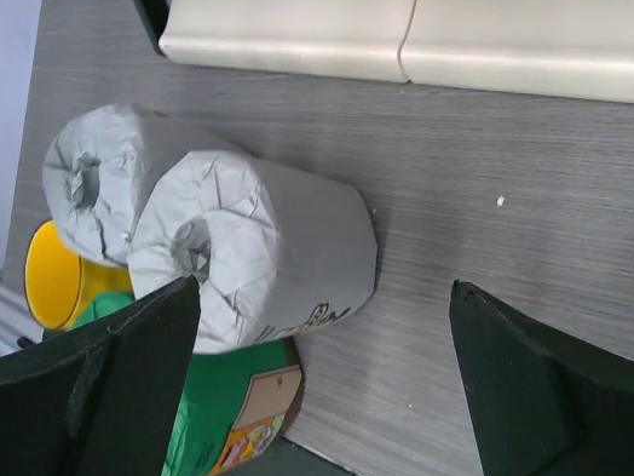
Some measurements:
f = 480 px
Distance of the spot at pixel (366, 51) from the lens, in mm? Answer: 289 mm or so.
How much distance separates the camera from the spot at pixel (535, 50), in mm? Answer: It's roughly 235 mm from the lens.
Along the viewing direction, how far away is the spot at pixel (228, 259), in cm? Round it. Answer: About 22 cm.
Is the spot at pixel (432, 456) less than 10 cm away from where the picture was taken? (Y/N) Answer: N
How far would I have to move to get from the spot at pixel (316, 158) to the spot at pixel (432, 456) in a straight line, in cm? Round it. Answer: They're about 21 cm apart.
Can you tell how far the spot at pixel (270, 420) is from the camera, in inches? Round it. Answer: Somewhere near 12 in.
